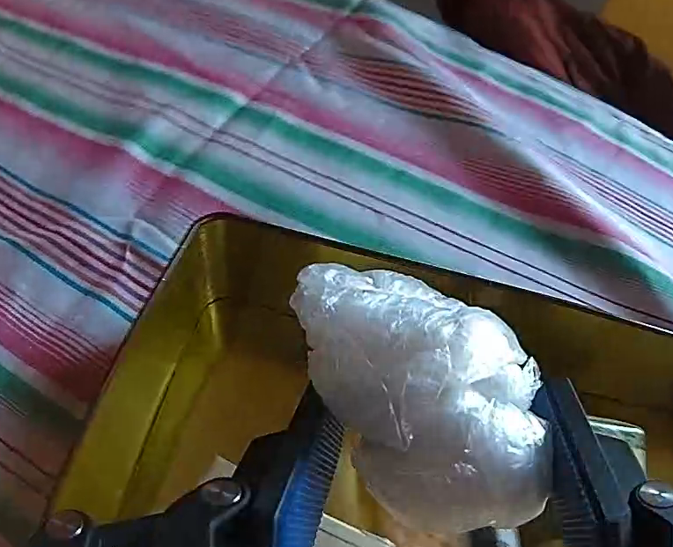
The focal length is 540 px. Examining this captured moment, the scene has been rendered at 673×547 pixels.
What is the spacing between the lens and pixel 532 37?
1.245ft

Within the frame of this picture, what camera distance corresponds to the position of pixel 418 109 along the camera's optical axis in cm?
29.9

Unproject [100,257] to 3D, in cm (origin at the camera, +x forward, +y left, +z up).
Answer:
(22.1, 10.3, 0.6)

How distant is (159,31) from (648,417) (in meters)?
0.35

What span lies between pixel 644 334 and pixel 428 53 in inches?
9.34

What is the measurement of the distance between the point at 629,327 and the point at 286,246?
4.90 inches

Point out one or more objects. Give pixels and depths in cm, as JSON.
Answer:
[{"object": "open gold-lined tin box", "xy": [159, 379], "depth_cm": 17.9}]

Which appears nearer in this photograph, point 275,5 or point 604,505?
point 604,505

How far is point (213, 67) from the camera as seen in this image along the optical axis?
300 mm

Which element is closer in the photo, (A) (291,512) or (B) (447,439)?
(A) (291,512)

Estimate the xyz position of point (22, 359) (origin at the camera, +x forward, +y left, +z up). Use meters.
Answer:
(0.190, 0.127, -0.035)

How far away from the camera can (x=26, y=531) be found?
154mm

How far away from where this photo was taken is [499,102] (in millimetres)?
316

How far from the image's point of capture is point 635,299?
235 millimetres

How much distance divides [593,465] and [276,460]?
52 mm

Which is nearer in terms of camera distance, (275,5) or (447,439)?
(447,439)

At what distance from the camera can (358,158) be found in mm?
273

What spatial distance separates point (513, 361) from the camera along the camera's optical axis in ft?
0.35
